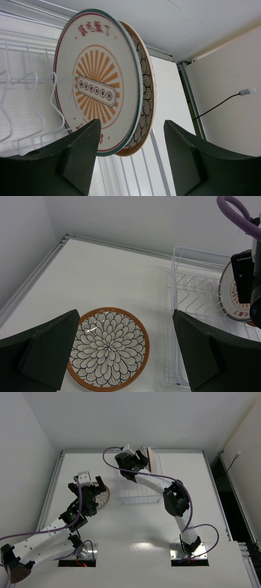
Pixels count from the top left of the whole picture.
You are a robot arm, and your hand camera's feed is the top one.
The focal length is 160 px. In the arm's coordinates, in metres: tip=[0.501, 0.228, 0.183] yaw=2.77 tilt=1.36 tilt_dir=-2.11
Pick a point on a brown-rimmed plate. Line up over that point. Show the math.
Brown-rimmed plate: at (146, 93)
Where the gripper would land: (65, 149)
Error right in the image ≈ 0.033 m
Error up in the image ≈ 0.046 m
Image right, in the arm's axes = (cos(yaw), sin(yaw)) = (cos(2.77), sin(2.77)) = (-0.932, 0.363)
Image up, in the arm's axes = (-sin(yaw), cos(yaw)) = (-0.363, -0.932)
Move = error right * image right + error up * image up = 0.033 * (-0.932, 0.363) + 0.046 * (-0.363, -0.932) = (-0.047, -0.031) m
Target = tip + move = (0.501, 0.228) + (-0.047, -0.031) = (0.454, 0.197) m
Distance to move = sqrt((-0.047)^2 + (-0.031)^2) = 0.056 m
Lined up before the move (within 0.02 m)? 0.056 >= 0.02, so no
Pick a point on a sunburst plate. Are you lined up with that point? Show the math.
Sunburst plate: at (98, 81)
Where the gripper would land: (65, 149)
Error right in the image ≈ -0.004 m
Error up in the image ≈ 0.080 m
Image right, in the arm's axes = (cos(yaw), sin(yaw)) = (cos(2.77), sin(2.77)) = (-0.932, 0.363)
Image up, in the arm's axes = (-sin(yaw), cos(yaw)) = (-0.363, -0.932)
Move = error right * image right + error up * image up = -0.004 * (-0.932, 0.363) + 0.080 * (-0.363, -0.932) = (-0.025, -0.076) m
Target = tip + move = (0.501, 0.228) + (-0.025, -0.076) = (0.476, 0.152) m
Distance to move = sqrt((-0.025)^2 + (-0.076)^2) = 0.080 m
Lined up (within 0.02 m)? 0.080 >= 0.02, so no
